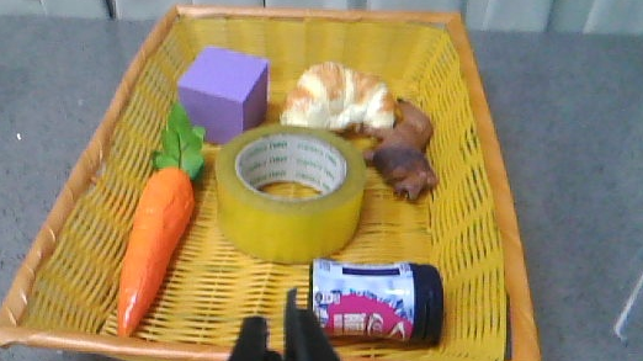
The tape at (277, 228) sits 41 centimetres from the camera.
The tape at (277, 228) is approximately 10 centimetres in width.
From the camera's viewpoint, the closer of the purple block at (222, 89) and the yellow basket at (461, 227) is the yellow basket.
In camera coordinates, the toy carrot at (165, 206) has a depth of 43 centimetres.
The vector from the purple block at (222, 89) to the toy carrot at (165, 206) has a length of 12 centimetres.
